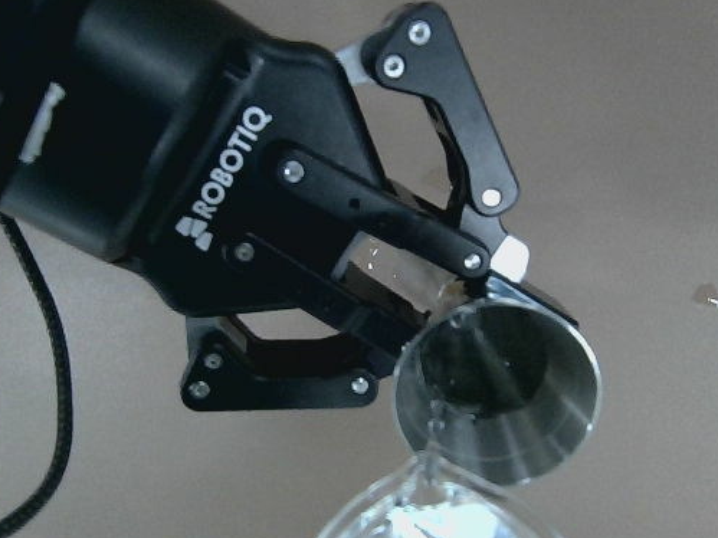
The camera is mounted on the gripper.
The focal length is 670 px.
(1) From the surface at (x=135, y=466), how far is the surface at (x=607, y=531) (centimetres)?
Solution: Approximately 29.5 centimeters.
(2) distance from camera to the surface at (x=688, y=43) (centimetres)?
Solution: Approximately 32.9 centimeters.
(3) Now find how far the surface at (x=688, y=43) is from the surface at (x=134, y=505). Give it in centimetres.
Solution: Approximately 42.1 centimeters.
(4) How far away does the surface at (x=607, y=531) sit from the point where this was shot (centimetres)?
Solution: Approximately 38.5 centimeters.
